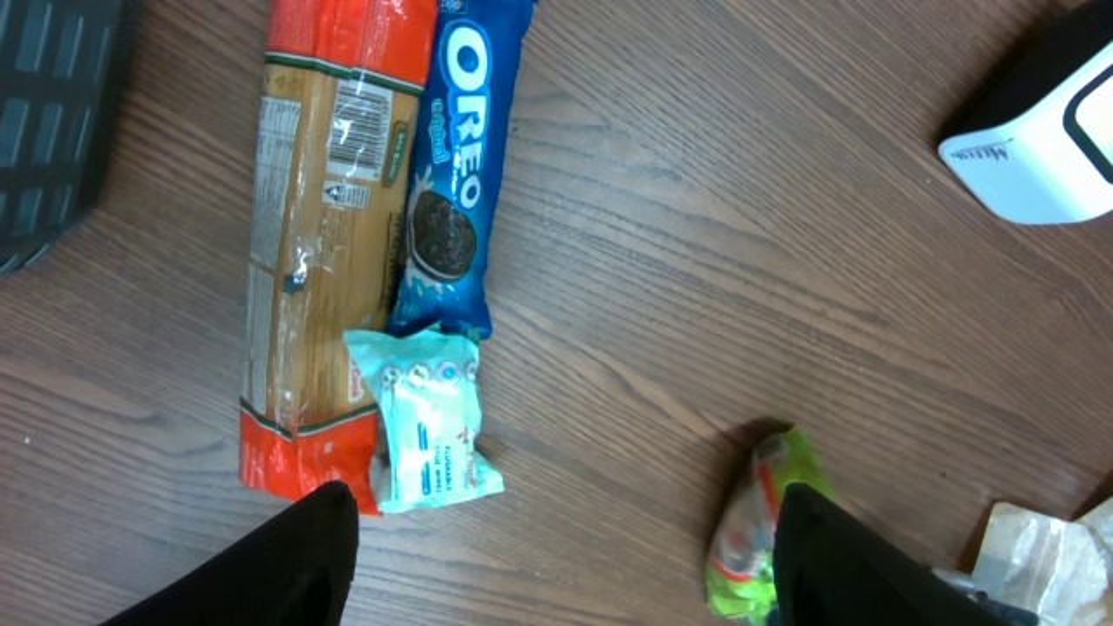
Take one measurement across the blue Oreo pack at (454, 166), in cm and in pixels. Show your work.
Real span ≈ 4.7 cm
Edges: (412, 161), (502, 172)
Span in pixels = √((502 - 412)² + (172 - 161)²) = 91 px
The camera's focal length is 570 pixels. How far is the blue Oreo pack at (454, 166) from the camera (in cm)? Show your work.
Distance = focal length × real span / span in pixels = 570 × 4.7 / 91 = 29.4 cm
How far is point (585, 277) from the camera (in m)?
0.35
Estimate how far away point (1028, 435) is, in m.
0.44
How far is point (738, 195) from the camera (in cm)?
35.4
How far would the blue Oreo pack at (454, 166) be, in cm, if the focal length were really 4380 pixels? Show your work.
Distance = focal length × real span / span in pixels = 4380 × 4.7 / 91 = 226.2 cm
